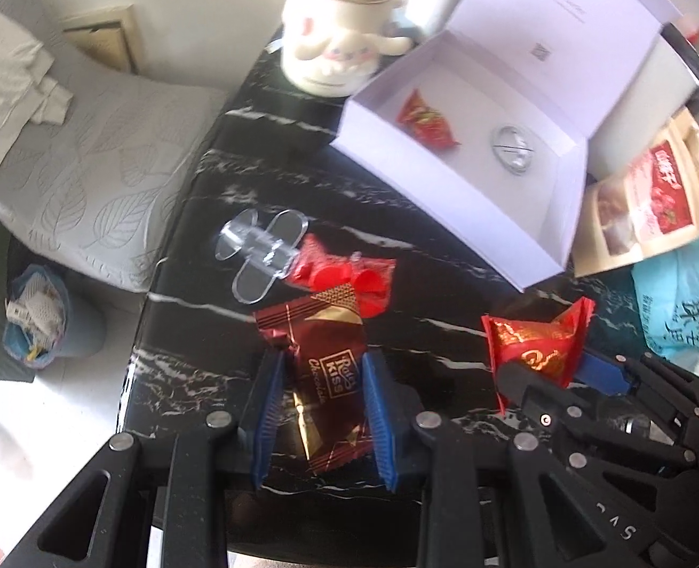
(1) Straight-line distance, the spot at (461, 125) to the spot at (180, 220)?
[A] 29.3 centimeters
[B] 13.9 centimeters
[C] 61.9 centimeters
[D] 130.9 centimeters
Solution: A
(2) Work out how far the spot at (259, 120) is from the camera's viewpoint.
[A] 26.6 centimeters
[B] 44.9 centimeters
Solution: A
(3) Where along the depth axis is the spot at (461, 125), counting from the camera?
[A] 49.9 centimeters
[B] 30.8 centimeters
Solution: B
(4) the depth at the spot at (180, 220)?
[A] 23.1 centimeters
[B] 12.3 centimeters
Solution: A
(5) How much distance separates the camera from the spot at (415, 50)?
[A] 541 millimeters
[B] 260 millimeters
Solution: B
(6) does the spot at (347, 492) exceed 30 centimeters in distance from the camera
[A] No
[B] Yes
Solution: A
